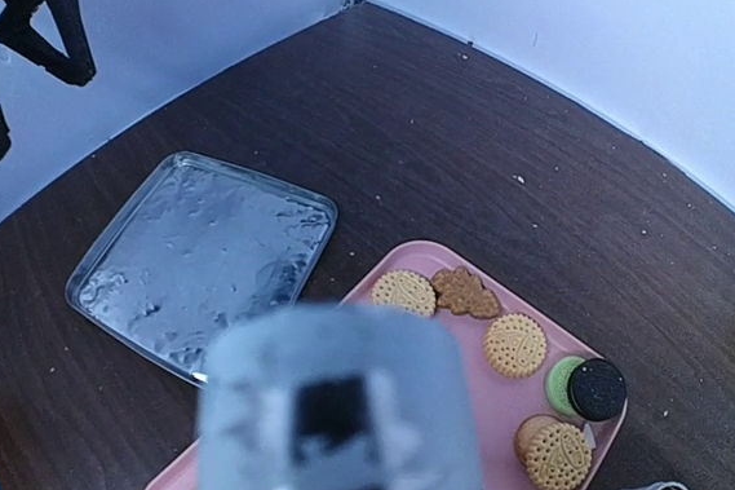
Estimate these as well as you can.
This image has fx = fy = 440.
Which side of the image would the pink tray located at (504, 401) move toward on its way to the crinkled silver tray located at (217, 242), the left or the right?

Left.

To get the pink tray located at (504, 401) onto the crinkled silver tray located at (217, 242), is the required image direction down or up?

Up.

i'm wondering: would 20 centimeters forward leave the fingertips short of the pink tray located at (504, 401)? Yes or no?

No.

